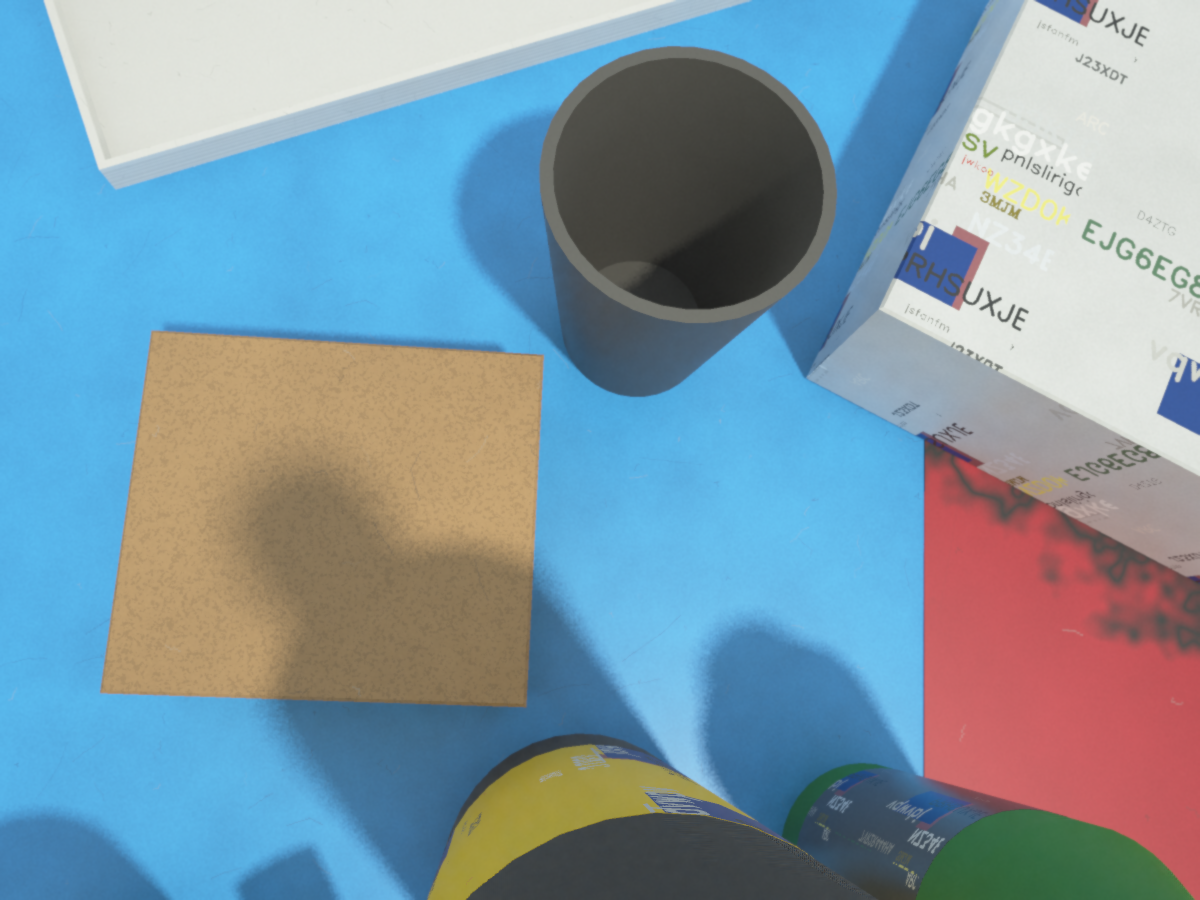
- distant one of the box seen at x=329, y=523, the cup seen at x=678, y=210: cup
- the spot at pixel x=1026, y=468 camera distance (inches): 11.3
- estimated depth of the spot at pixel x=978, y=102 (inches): 10.2
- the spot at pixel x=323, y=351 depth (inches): 9.6
